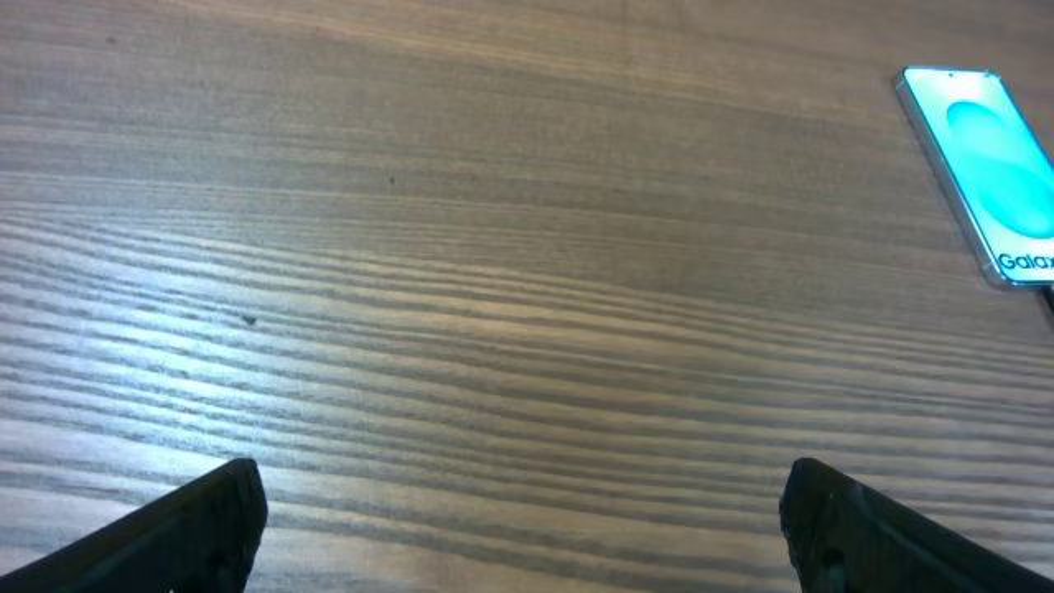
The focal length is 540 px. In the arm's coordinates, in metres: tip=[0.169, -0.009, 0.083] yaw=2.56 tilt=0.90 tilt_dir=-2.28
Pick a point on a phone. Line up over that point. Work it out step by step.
Phone: at (982, 147)
Where the gripper would land: (480, 515)
Error right in the picture: about 0.272 m
Error up in the picture: about 0.194 m
Picture right, in the arm's axes = (cos(yaw), sin(yaw)) = (cos(2.56), sin(2.56)) = (-0.836, 0.549)
Picture up, in the arm's axes = (-sin(yaw), cos(yaw)) = (-0.549, -0.836)
Move = error right * picture right + error up * picture up = 0.272 * (-0.836, 0.549) + 0.194 * (-0.549, -0.836) = (-0.334, -0.013) m
New position = tip + move = (0.169, -0.009) + (-0.334, -0.013) = (-0.165, -0.022) m
Length of the move = sqrt((-0.334)^2 + (-0.013)^2) = 0.334 m
Already lined up (within 0.02 m)? 0.334 >= 0.02, so no
